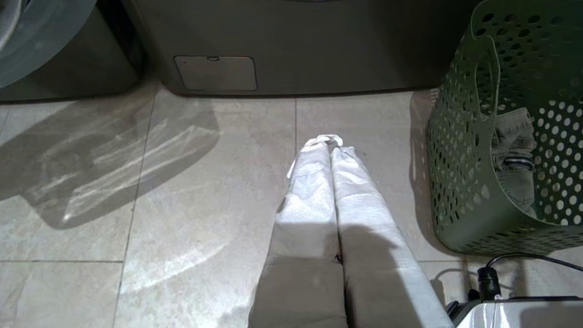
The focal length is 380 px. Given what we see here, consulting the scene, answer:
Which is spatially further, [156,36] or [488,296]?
[156,36]

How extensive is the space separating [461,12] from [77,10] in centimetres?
62.1

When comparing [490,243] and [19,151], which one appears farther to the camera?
[19,151]

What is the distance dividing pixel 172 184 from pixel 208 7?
35.8 centimetres

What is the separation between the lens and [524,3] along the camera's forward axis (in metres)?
0.598

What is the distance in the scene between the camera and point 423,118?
2.803ft

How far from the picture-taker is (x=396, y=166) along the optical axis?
0.801m

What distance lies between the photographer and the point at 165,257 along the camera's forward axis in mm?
715

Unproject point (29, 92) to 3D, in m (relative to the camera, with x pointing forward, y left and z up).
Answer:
(0.816, 0.572, 0.157)

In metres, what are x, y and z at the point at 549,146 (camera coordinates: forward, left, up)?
(0.721, -0.502, 0.034)

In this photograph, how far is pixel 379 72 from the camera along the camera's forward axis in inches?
31.71

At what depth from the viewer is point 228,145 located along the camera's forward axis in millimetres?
821

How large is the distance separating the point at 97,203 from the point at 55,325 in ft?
0.770

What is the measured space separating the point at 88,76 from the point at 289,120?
0.434 metres

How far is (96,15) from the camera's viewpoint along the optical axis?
26.58 inches

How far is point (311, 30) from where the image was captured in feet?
2.247

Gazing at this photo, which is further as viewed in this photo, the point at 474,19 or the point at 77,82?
the point at 77,82

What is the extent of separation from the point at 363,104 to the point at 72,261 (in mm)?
691

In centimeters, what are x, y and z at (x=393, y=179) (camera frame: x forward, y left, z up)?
(78.7, -21.4, -3.1)

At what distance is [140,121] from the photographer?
84.7 cm

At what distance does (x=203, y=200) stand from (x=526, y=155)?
25.68 inches
